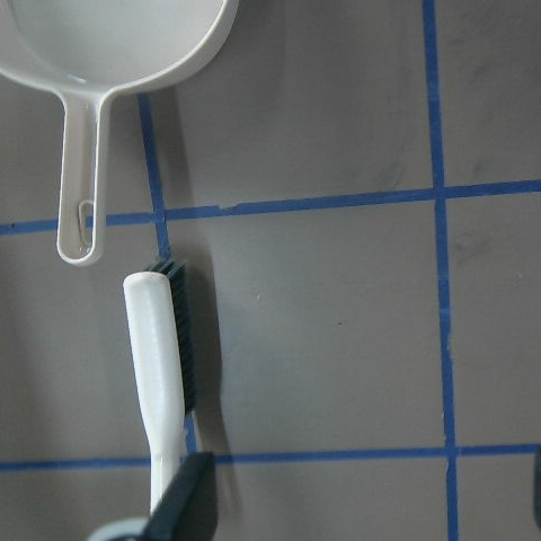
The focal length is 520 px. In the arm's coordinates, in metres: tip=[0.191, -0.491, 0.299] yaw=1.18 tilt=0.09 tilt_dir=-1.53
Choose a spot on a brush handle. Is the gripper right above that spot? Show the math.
Brush handle: pixel (147, 290)
Where the gripper would land: (376, 291)
Gap right in the image ~ -0.183 m
Gap up in the image ~ 0.012 m
Image right, in the arm's axes = (cos(yaw), sin(yaw)) = (cos(1.18), sin(1.18)) = (0.381, 0.925)
Image up, in the arm's axes = (-sin(yaw), cos(yaw)) = (-0.925, 0.381)
Move = gap right * image right + gap up * image up = -0.183 * (0.381, 0.925) + 0.012 * (-0.925, 0.381) = (-0.081, -0.165) m
Target = tip + move = (0.191, -0.491) + (-0.081, -0.165) = (0.110, -0.656) m
Distance to move = sqrt((-0.081)**2 + (-0.165)**2) = 0.184 m
Lined up (within 0.02 m)? 0.184 >= 0.02, so no
